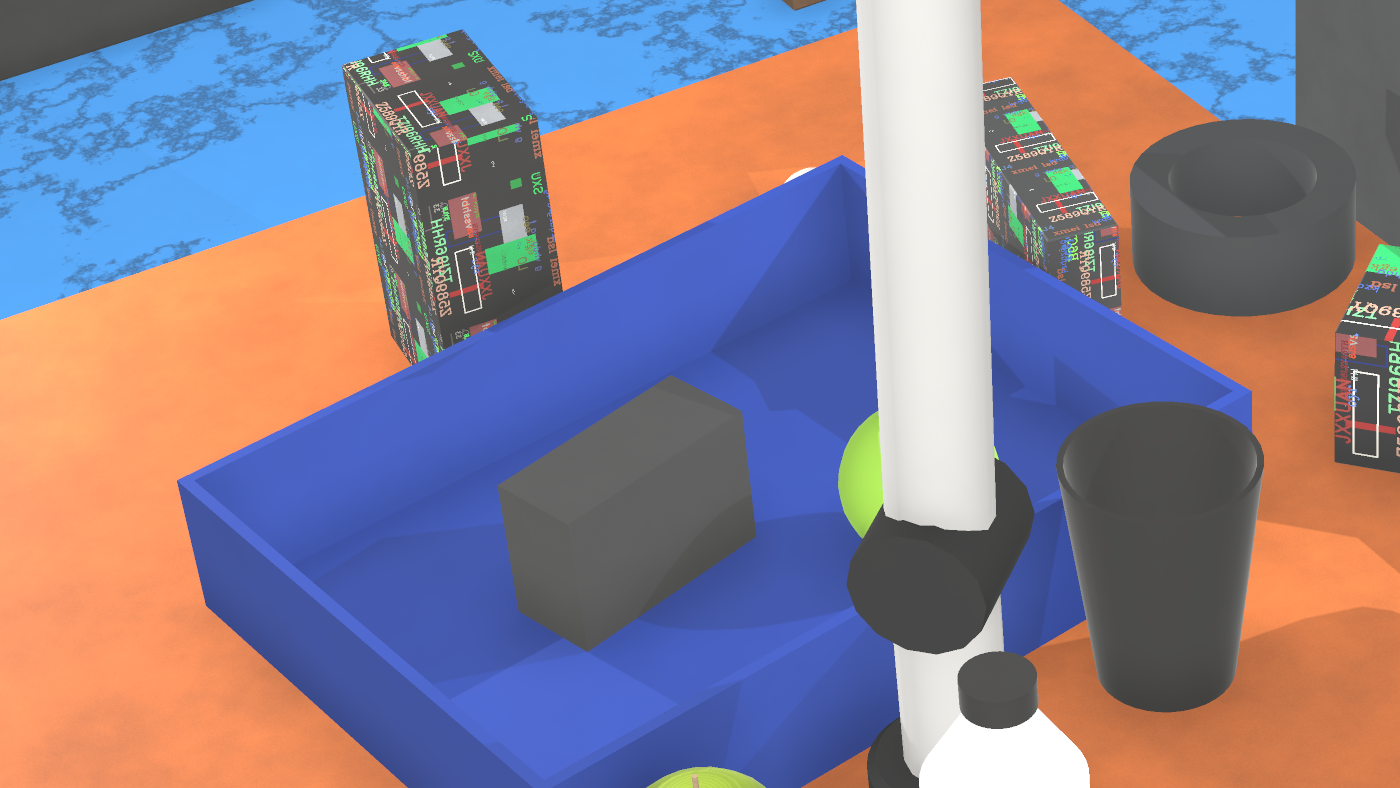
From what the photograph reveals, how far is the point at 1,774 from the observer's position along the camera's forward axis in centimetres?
157.7

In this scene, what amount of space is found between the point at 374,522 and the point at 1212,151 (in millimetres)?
486

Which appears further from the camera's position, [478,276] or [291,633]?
[478,276]

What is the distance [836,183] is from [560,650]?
32.8cm

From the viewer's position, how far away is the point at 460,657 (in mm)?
1608

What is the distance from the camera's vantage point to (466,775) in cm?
147.5

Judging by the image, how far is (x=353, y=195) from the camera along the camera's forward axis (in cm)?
357.6

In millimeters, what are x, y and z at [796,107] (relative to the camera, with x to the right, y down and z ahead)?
(55, -164, 1993)

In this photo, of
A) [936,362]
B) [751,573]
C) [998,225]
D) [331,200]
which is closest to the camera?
[936,362]

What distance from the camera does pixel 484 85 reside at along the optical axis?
1.713m

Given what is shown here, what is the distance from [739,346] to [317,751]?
35.1cm

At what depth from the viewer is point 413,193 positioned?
168.4cm

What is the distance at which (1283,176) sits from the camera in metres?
1.828

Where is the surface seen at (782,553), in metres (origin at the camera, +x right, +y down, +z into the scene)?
(0.039, 0.076, 1.648)

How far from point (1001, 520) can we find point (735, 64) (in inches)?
92.94

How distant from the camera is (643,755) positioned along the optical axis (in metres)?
1.443

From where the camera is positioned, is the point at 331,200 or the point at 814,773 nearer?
the point at 814,773

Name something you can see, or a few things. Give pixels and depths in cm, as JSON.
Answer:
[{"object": "block", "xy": [628, 511], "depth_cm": 158.6}]
